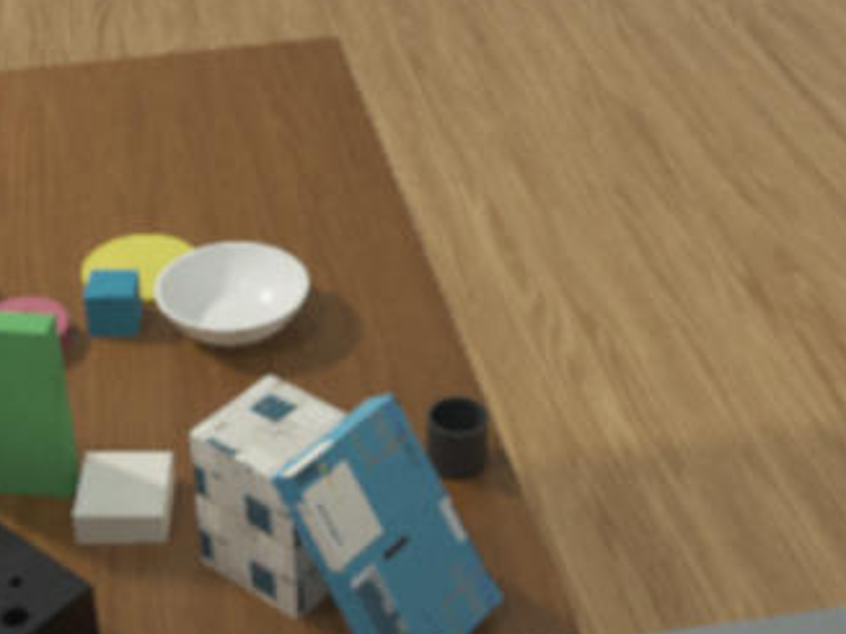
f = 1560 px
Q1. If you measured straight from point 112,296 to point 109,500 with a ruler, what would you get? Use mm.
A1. 213 mm

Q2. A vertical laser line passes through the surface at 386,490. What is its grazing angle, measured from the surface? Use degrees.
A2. 35 degrees

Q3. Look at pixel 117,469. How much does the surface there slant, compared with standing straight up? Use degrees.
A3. 90 degrees

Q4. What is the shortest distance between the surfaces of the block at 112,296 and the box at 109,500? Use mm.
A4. 163 mm

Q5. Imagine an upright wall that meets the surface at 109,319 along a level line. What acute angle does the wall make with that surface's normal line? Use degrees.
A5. 90 degrees

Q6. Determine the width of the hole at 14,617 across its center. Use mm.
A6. 16 mm

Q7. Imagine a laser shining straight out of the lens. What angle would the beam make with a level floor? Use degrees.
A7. 36 degrees

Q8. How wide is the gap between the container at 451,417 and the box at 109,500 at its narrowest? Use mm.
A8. 170 mm

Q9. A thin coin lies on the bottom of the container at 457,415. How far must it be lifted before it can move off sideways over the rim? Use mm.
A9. 36 mm

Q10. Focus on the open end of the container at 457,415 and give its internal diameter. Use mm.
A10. 36 mm

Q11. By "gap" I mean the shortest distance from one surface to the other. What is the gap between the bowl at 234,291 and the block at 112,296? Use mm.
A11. 15 mm

